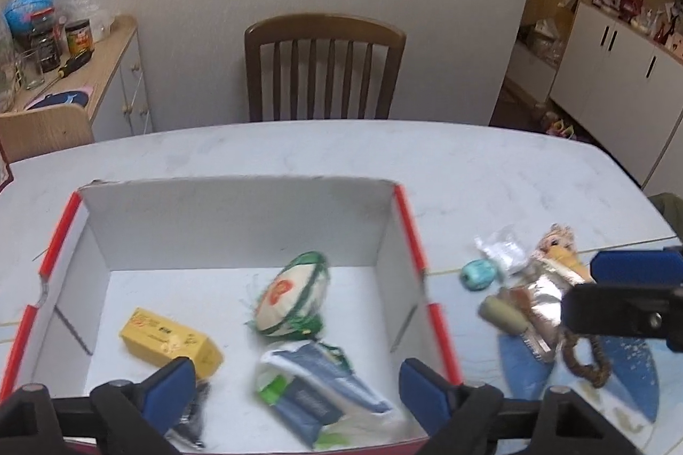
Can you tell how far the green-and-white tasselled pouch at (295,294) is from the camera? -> Roughly 28.6 cm.
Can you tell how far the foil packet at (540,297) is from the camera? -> Roughly 33.9 cm.
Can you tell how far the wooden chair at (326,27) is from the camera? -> Roughly 92.7 cm.
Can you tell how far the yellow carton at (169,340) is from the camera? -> Roughly 29.7 cm.
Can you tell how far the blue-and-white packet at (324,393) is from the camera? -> Roughly 25.0 cm.
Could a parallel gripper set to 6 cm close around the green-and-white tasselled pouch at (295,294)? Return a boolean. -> True
